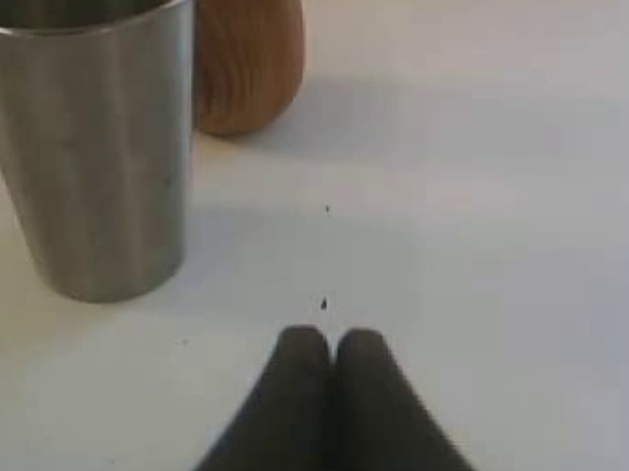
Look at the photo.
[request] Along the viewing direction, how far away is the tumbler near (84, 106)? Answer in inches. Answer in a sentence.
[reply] In this image, the depth of the tumbler near (84, 106) is roughly 10.8 in.
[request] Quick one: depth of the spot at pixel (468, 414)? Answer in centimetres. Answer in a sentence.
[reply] The camera is separated from the spot at pixel (468, 414) by 30.7 cm.
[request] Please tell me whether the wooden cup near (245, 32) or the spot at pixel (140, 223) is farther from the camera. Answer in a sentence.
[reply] As for the wooden cup near (245, 32) and the spot at pixel (140, 223), the farther away is the wooden cup near (245, 32).
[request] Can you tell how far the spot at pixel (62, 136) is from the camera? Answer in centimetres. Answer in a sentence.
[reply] Relative to the camera, the spot at pixel (62, 136) sits at a depth of 28.2 cm.
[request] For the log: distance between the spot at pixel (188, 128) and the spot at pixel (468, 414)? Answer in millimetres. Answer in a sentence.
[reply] Between the spot at pixel (188, 128) and the spot at pixel (468, 414), the distance is 137 mm.
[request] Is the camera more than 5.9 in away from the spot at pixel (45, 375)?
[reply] yes
